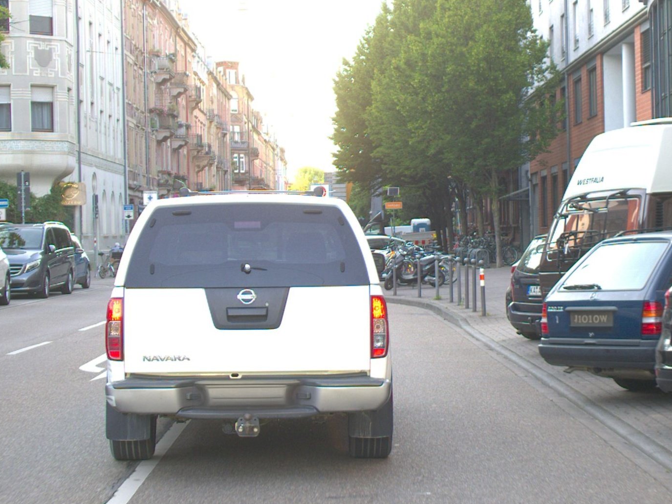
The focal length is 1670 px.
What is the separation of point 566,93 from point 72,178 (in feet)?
68.7

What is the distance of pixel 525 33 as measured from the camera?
192 feet

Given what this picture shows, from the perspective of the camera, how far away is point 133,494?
973 centimetres

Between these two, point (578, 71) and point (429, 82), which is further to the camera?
point (578, 71)

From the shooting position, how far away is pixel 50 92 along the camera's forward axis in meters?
63.5

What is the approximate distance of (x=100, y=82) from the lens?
73835 mm

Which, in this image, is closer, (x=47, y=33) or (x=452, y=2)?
(x=452, y=2)

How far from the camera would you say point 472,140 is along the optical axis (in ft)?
187

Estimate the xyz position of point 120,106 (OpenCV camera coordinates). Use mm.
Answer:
(-10300, -6902, 80017)

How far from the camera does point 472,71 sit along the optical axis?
55790mm

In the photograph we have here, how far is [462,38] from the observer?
5611 centimetres

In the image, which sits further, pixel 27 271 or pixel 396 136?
pixel 396 136

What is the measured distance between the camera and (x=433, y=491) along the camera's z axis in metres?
9.97

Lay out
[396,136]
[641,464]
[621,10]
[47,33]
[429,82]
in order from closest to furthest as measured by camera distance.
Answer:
[641,464], [621,10], [429,82], [47,33], [396,136]

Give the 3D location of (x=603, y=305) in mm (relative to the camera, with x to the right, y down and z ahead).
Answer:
(2244, 443, 14038)

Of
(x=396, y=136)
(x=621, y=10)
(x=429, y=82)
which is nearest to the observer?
(x=621, y=10)

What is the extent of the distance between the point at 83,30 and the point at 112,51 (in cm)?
1153

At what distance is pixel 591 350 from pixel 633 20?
3999 cm

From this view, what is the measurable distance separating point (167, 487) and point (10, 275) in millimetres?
26172

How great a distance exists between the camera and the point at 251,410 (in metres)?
9.82

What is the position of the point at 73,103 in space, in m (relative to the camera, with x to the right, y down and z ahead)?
(-10.01, -5.61, 63.96)

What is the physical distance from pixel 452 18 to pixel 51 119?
15.8 metres

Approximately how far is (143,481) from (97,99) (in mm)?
64606
